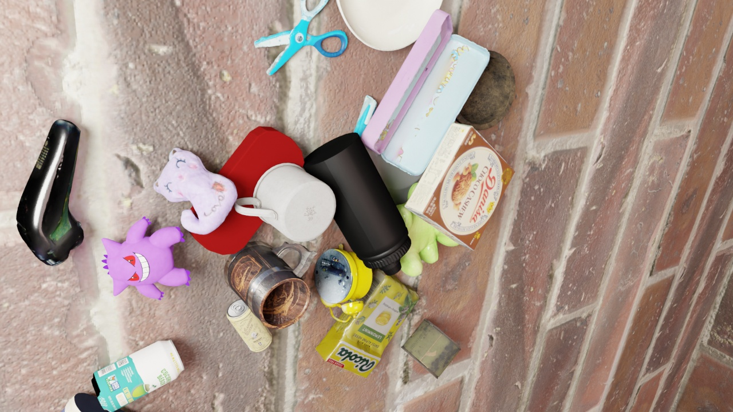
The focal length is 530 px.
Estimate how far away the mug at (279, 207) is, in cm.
64.8
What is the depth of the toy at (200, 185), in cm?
60.9
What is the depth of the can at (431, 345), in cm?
100.5
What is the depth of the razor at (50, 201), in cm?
54.7
